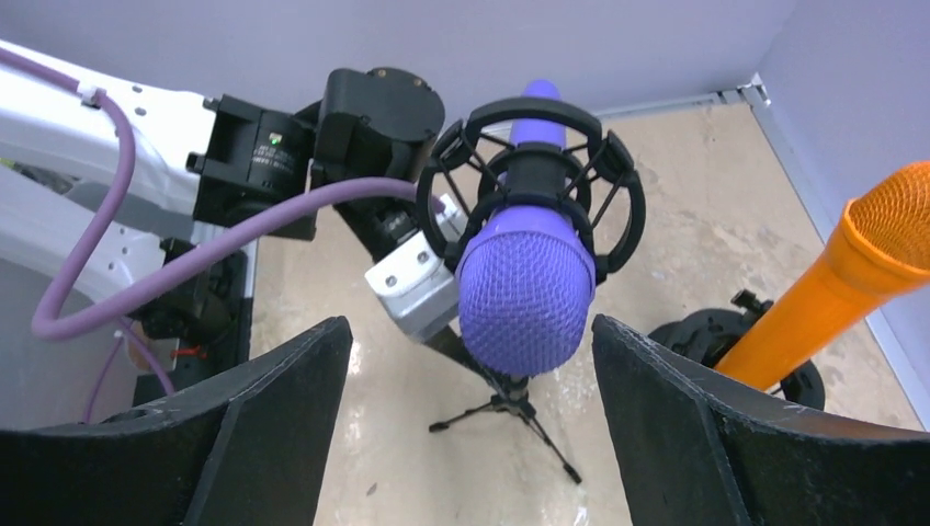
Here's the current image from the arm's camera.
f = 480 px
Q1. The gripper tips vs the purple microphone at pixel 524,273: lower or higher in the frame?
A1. The gripper tips are lower in the frame.

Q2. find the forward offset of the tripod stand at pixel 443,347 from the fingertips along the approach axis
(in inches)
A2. The tripod stand: 3.8in.

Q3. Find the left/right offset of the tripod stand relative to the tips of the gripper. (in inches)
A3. Roughly 0.7in left for the tripod stand.

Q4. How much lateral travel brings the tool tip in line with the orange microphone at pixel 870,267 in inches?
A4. 7.1in right to line up with the orange microphone at pixel 870,267.

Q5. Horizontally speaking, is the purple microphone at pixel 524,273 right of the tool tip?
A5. yes

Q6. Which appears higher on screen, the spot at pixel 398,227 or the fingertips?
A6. The spot at pixel 398,227 is higher in the picture.

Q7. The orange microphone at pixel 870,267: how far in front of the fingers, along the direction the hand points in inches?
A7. About 2.5in, forward only.

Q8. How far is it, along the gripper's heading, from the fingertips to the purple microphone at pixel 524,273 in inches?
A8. 0.7in in the pointing direction.

